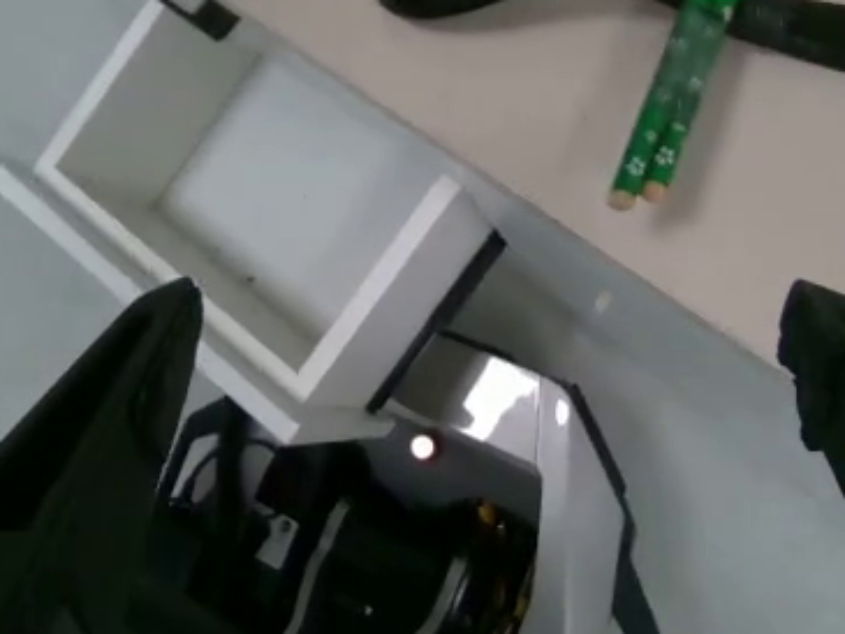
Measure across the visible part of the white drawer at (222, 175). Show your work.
Real span ~ 34.5 cm
Endpoints: (102, 69), (412, 343)
Span in pixels = sqrt((412 - 102)**2 + (343 - 69)**2) = 414 px
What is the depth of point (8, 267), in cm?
124.6
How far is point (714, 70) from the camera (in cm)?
23.1
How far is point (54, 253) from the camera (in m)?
1.220
